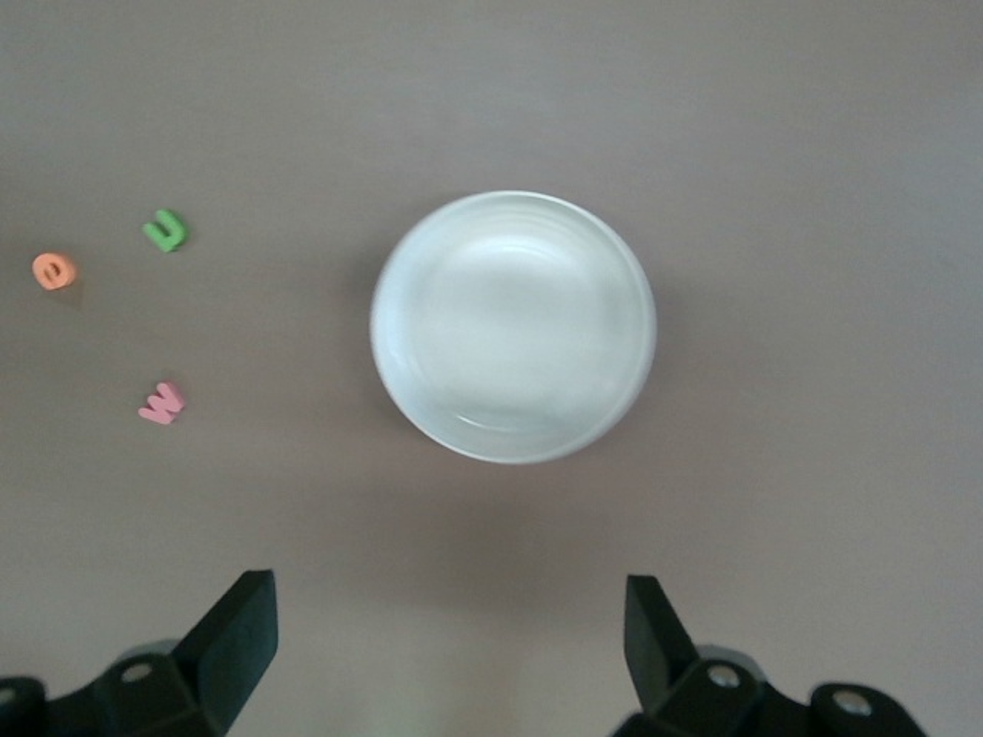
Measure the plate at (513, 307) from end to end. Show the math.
Physical span ≈ 20.2 cm
Edges: (370, 327), (655, 327)
Span in the image = 655 − 370 = 285 px
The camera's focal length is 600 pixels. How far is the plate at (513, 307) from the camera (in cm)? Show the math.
Distance from the camera = focal length × physical span ÷ span in the image = 600 × 20.2 ÷ 285 = 42.5 cm
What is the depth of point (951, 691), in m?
0.535
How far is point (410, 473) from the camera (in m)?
0.484
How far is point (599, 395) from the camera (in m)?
0.448
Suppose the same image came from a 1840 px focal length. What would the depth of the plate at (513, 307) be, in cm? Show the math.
Distance from the camera = focal length × physical span ÷ span in the image = 1840 × 20.2 ÷ 285 = 130.4 cm
